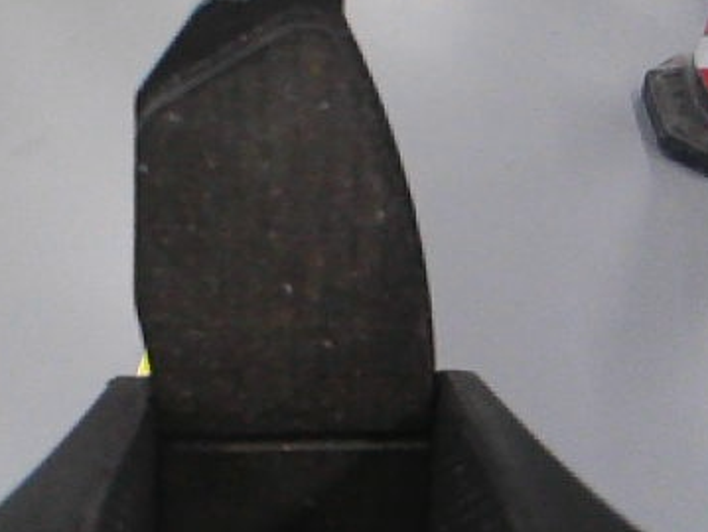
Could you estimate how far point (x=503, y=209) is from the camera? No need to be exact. 181 cm.
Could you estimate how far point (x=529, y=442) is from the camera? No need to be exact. 11 cm.
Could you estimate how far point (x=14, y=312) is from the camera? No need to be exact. 161 cm.
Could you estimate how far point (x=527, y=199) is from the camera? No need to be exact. 182 cm.
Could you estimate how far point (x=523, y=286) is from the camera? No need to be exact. 165 cm.
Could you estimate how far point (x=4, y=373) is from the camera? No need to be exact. 151 cm.
